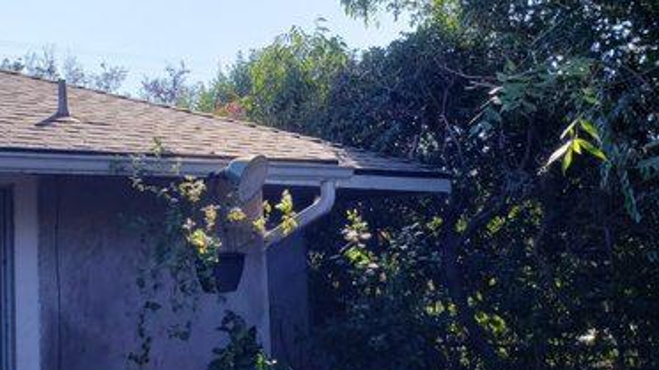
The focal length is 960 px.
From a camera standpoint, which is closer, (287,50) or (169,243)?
(169,243)

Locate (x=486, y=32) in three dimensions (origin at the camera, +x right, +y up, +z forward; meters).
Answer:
(1.60, 1.56, 9.92)

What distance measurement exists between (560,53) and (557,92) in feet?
4.18

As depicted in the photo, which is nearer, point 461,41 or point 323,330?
point 323,330

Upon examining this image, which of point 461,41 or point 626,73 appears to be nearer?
point 626,73

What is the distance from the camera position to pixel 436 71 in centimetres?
1054

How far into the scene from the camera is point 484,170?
10.4 meters

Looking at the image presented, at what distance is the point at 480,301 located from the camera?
1001cm

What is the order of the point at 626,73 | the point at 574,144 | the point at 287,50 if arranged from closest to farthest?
the point at 574,144 < the point at 626,73 < the point at 287,50

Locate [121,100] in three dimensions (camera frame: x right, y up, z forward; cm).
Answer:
(-211, 86, 963)

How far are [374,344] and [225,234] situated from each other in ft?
5.47

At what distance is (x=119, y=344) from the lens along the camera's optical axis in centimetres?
696

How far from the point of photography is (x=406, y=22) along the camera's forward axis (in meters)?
11.4

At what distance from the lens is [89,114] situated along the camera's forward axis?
26.3ft

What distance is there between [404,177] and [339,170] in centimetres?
154

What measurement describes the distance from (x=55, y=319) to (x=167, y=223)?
1003mm

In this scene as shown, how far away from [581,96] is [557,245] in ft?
11.7

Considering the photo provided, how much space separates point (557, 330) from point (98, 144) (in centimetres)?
499

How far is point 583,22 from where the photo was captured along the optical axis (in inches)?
347

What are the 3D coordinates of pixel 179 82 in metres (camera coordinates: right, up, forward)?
(-4.52, 3.10, 28.78)

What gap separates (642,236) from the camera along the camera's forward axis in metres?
9.31

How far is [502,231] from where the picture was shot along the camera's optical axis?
1026 cm

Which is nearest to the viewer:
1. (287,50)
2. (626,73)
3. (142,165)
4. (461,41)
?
(142,165)
